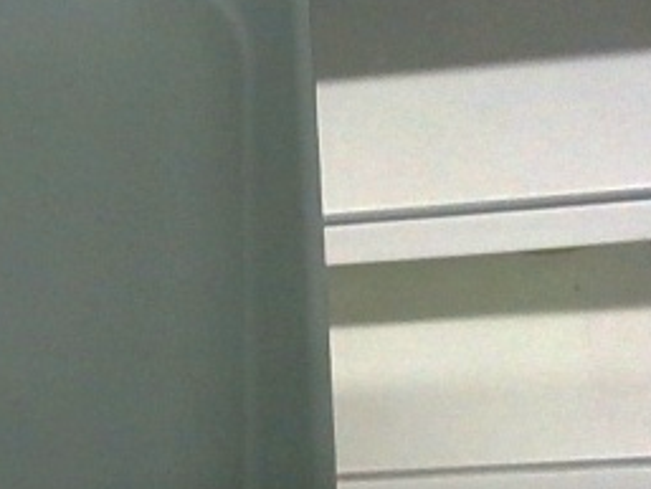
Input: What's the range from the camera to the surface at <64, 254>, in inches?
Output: 4.9 in
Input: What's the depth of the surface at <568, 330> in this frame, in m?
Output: 0.875 m
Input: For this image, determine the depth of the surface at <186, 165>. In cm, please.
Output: 13.3 cm
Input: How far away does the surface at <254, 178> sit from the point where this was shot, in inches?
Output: 5.3 in
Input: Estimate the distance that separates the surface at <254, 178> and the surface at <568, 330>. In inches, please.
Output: 30.5 in
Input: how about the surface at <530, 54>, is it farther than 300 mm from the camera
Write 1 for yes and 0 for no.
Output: 1
